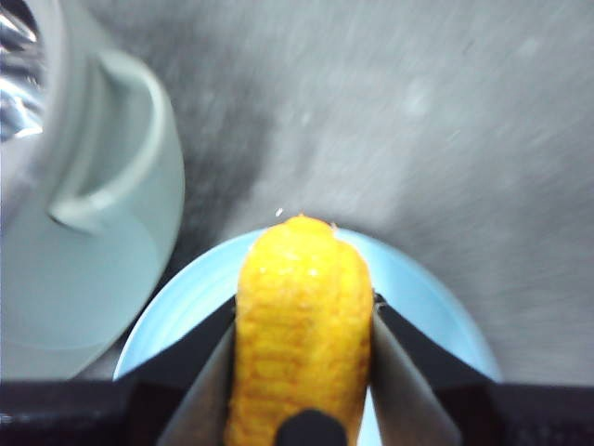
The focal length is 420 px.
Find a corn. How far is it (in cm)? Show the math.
Location: (303, 292)
Opposite edges: (236, 328), (370, 339)
Span in the image = sqrt((370 - 236)**2 + (339 - 328)**2) = 134 px
Real span ~ 3.5 cm
Depth = focal length * real span / span in the image = 420 * 3.5 / 134 = 11.0 cm
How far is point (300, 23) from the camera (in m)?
0.32
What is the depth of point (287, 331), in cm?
10.0
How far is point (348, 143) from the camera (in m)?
0.28
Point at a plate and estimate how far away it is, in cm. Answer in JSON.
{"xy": [205, 283], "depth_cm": 24.3}
